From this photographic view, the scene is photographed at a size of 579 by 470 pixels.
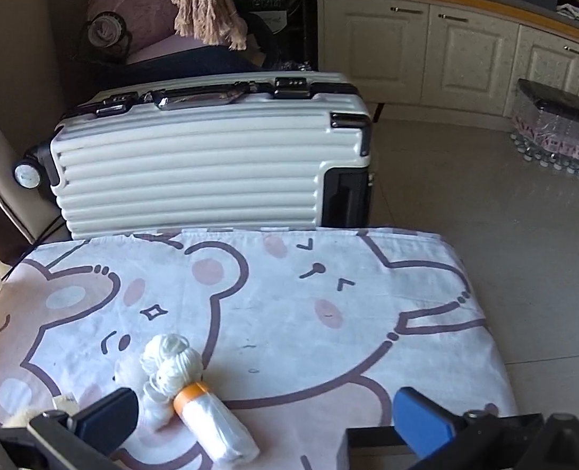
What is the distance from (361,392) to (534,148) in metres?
1.208

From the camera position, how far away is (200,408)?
33.5 cm

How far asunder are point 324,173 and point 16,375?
503 mm

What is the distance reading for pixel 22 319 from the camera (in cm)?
47.5

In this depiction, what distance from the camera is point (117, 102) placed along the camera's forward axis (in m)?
0.557

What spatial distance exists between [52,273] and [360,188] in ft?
1.614

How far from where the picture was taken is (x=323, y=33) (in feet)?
3.866

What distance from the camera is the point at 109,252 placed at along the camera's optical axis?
0.563 metres

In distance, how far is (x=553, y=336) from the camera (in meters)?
0.644

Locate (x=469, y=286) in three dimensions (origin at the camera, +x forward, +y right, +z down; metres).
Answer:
(0.518, 0.257, 0.066)

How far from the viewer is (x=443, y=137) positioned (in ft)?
4.224

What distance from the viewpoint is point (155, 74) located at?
668 millimetres

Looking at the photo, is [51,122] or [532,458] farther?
[51,122]

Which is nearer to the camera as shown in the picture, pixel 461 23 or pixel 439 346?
pixel 439 346

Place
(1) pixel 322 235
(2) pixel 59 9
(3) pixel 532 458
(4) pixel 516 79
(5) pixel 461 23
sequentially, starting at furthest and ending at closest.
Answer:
(4) pixel 516 79, (5) pixel 461 23, (2) pixel 59 9, (1) pixel 322 235, (3) pixel 532 458

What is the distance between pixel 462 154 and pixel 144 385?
1.193m

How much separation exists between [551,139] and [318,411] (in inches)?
49.35

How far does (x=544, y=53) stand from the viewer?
1141mm

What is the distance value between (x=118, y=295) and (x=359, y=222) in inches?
14.89

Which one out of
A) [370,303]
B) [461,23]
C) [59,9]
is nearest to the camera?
[370,303]

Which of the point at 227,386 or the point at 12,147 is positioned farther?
the point at 12,147

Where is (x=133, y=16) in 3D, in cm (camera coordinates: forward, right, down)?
(62.0, -28.0, -42.3)

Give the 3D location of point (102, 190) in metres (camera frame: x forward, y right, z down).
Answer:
(0.548, -0.280, -0.075)
